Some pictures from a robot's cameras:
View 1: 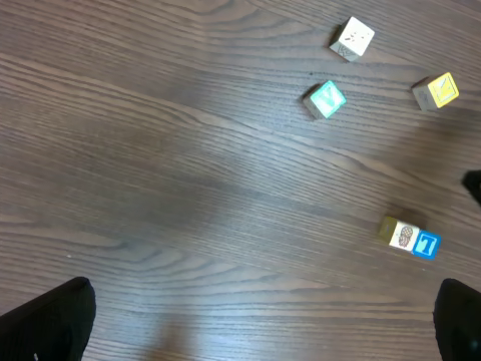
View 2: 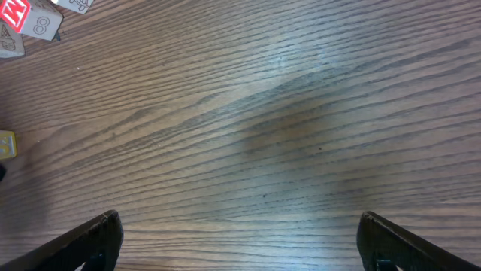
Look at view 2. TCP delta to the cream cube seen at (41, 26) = 20 cm to the left, 7 cm up, 19 cm forward
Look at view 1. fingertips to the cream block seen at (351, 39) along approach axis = 30 cm
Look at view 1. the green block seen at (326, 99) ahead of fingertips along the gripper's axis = 27 cm
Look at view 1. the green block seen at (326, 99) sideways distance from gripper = 7 cm to the right
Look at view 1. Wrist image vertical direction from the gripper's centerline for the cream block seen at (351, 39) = up
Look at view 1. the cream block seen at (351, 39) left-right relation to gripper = right
